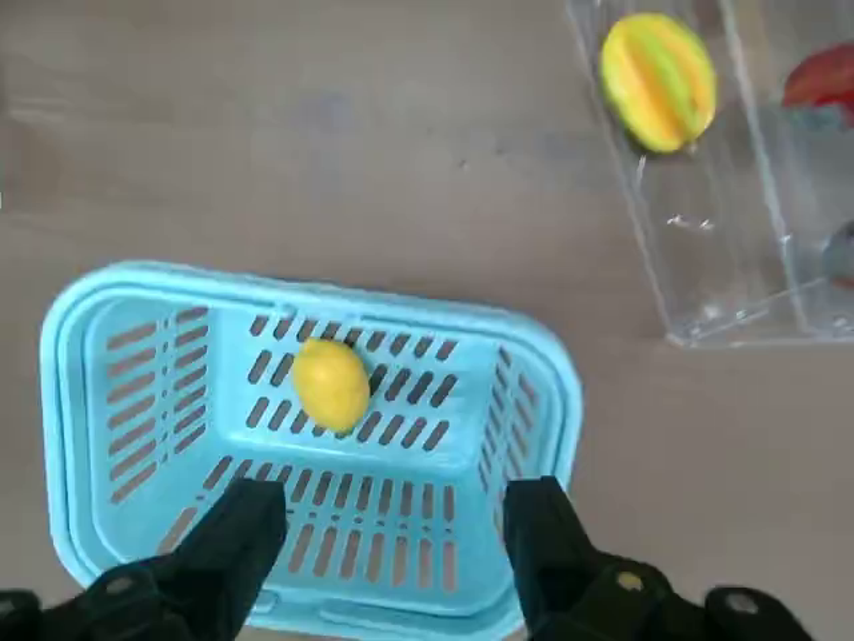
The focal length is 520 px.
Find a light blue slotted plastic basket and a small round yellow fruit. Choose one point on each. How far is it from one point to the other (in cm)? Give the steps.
Light blue slotted plastic basket: pixel (79, 442), depth ≈ 34.3 cm
Small round yellow fruit: pixel (331, 382), depth ≈ 45.6 cm
Difference across the image ≈ 15.0 cm
Depth difference = 45.6 − 34.3 = 11.3 cm
Distance = √(difference across the image² + depth difference²) = √(15.0² + 11.3²) = 18.8 cm
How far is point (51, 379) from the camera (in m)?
0.318
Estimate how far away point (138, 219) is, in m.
0.477
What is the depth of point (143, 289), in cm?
31.1
